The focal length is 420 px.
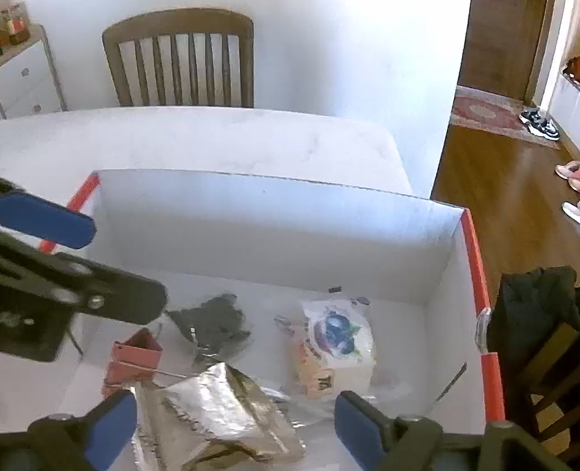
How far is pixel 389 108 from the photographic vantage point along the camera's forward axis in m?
1.251

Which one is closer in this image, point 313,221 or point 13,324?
point 13,324

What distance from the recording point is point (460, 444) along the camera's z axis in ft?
0.246

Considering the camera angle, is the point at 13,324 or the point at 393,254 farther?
the point at 393,254

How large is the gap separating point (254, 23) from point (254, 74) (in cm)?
16.9

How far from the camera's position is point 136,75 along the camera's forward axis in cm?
119.2

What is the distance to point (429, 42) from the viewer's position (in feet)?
3.560

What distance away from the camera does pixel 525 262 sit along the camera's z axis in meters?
1.488

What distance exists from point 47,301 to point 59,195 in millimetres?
433

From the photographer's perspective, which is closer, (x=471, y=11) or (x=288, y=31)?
(x=288, y=31)

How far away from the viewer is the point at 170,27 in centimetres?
108.0

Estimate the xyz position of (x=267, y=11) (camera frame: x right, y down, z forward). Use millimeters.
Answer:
(-44, -646, 1075)

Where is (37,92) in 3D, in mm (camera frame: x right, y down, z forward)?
(-785, -496, 1115)

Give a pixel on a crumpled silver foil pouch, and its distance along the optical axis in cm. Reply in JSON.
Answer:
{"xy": [213, 422], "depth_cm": 22.4}

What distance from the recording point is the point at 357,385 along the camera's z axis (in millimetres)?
255

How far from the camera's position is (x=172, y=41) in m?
1.132

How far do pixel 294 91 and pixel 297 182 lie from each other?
1.040 metres

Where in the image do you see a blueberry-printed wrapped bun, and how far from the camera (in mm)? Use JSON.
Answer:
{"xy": [334, 349], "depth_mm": 259}

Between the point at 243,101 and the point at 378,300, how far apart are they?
3.270 feet

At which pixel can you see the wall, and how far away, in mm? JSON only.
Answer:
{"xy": [303, 0], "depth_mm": 1045}
